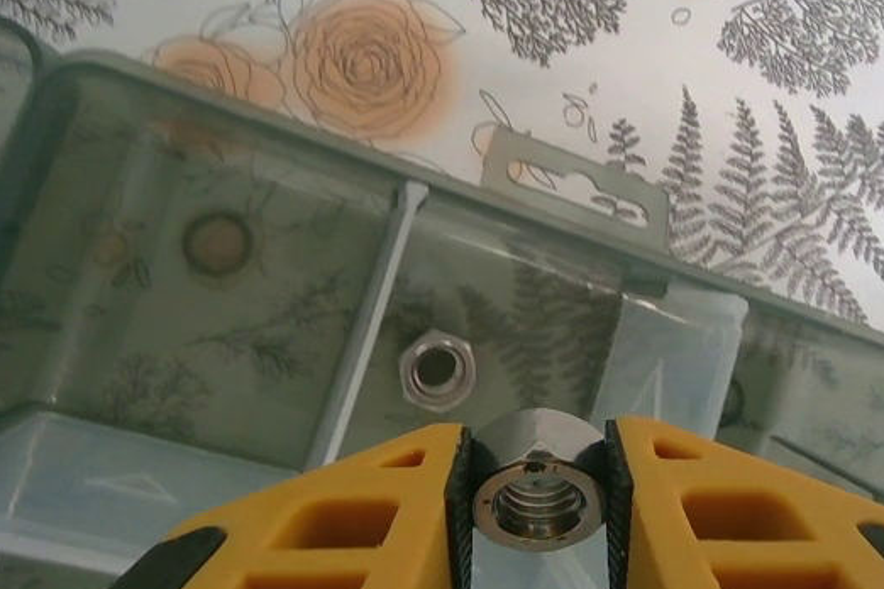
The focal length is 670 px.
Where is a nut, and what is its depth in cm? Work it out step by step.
Location: (539, 469)
Opposite edges: (538, 408), (538, 550)
Size in the image = 550 - 408 = 142 px
True size ≈ 2.0 cm
Depth = focal length * true size / size in the image = 670 * 2.0 / 142 = 9.4 cm
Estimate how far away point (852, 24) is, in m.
0.21
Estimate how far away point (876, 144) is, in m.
0.21
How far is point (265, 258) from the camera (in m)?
0.16
